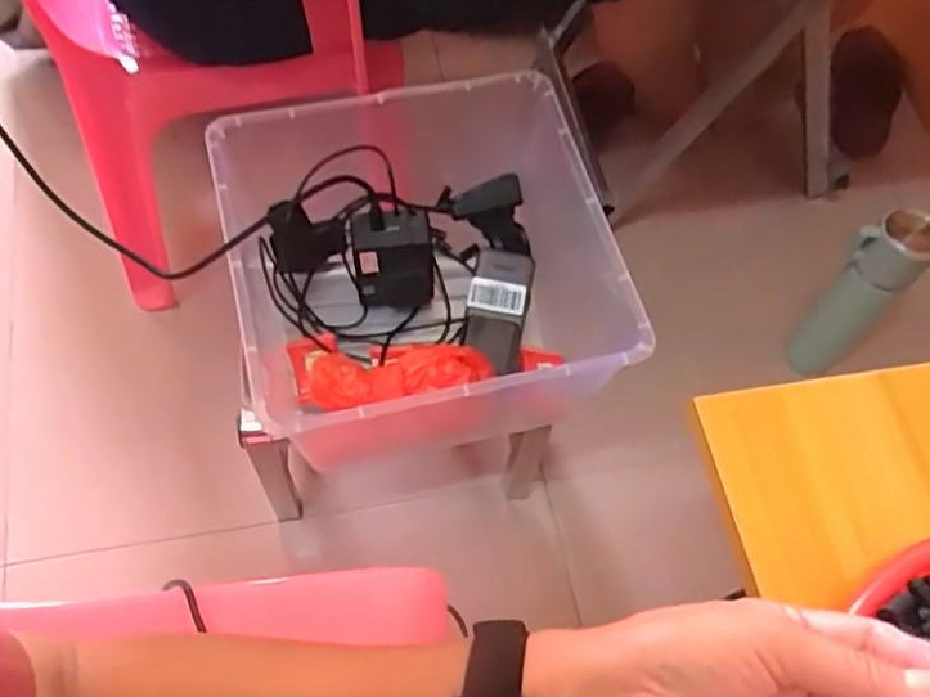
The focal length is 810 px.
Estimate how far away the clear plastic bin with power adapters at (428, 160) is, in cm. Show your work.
Endpoints: (234, 306), (617, 239)
Actual span ≈ 34.0 cm
Span in the image = √((617 − 234)² + (306 − 239)²) = 389 px
Distance = focal length × actual span / span in the image = 810 × 34.0 / 389 = 70.8 cm
